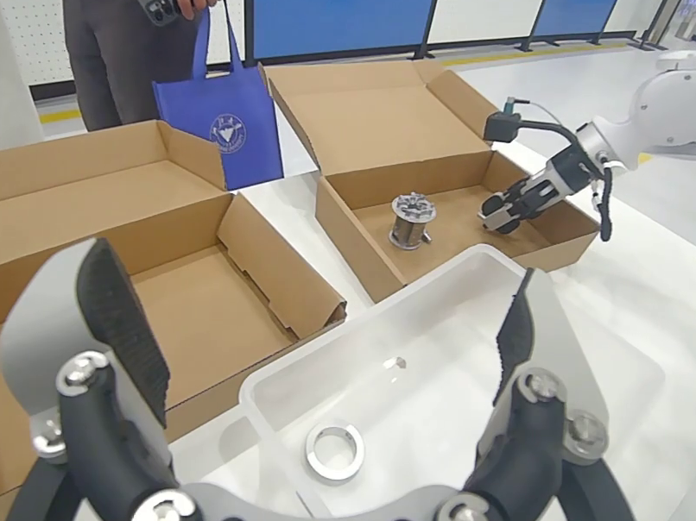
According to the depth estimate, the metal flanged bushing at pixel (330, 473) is 34 centimetres from the camera.
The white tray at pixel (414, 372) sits 42 centimetres from the camera.
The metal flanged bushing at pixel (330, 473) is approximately 5 centimetres in width.
